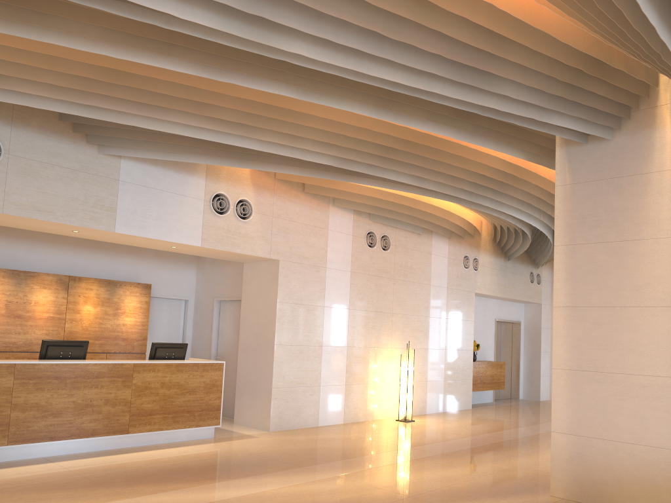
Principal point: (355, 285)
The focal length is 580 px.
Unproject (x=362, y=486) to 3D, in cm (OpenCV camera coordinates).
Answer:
(7, 201, 579)

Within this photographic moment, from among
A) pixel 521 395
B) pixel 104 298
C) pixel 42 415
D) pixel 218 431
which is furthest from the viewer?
pixel 521 395

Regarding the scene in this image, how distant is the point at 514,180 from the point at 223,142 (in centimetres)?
425

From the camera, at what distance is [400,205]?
10466 millimetres

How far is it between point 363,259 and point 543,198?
10.5 ft

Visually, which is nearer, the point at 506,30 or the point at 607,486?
the point at 506,30

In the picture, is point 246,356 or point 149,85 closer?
point 149,85

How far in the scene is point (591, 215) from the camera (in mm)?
5738

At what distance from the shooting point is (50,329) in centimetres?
854

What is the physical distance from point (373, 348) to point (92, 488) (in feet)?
19.4

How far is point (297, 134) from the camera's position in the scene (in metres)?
6.43

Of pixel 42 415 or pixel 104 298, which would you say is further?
pixel 104 298

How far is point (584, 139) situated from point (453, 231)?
6.30 meters

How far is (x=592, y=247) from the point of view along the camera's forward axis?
571 cm

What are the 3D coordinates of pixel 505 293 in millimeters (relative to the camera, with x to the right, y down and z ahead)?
(3672, 213, 14235)

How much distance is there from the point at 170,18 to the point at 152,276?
6.82m

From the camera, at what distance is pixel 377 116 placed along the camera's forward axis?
538cm

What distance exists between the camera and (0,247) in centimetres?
842

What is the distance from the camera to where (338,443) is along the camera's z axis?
317 inches

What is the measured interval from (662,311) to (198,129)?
16.1 feet

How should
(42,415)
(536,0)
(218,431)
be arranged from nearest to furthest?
(536,0) < (42,415) < (218,431)

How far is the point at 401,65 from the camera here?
463cm

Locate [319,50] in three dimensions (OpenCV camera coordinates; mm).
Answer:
(-268, -1735, 4301)
